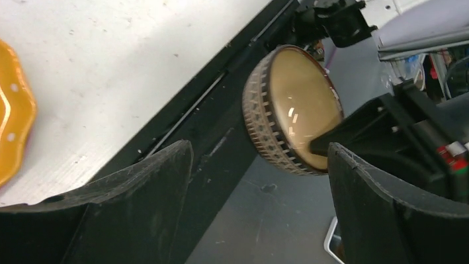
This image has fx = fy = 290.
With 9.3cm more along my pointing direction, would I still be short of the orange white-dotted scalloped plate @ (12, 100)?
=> No
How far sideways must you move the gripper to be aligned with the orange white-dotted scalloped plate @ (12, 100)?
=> 21.1cm left
